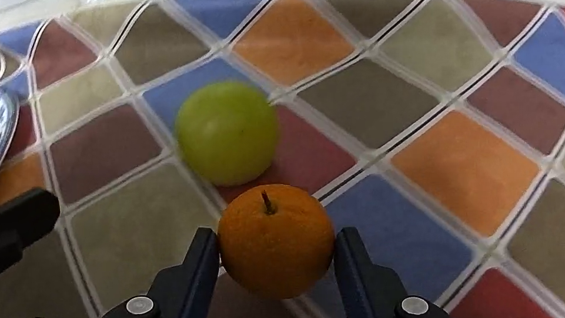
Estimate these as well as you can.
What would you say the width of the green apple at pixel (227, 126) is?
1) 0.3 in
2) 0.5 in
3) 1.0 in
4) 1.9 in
4
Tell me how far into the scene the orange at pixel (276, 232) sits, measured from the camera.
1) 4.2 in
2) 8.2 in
1
